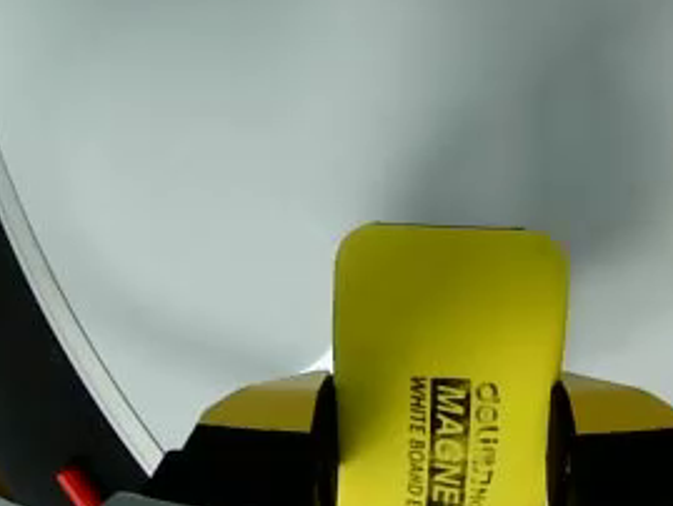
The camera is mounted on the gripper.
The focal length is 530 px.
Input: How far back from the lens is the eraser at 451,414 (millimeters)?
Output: The eraser at 451,414 sits about 95 millimeters away.
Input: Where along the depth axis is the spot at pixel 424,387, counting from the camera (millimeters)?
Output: Depth: 96 millimeters.
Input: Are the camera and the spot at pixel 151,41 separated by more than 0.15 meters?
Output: yes
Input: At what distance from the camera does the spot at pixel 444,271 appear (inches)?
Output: The depth is 3.7 inches.
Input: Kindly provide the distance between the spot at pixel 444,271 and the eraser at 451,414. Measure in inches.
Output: The distance is about 1.1 inches.
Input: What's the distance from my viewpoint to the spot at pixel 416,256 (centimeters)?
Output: 9.5 centimeters.
